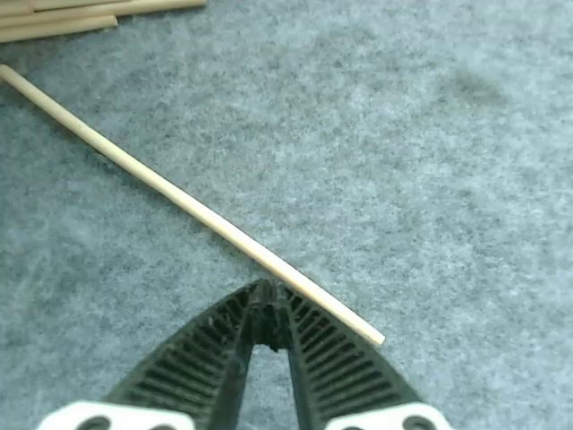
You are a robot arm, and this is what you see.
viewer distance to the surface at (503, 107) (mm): 164
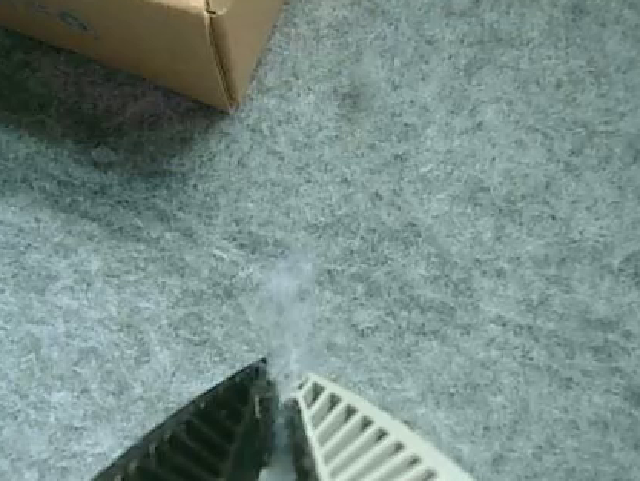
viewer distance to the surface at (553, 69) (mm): 194
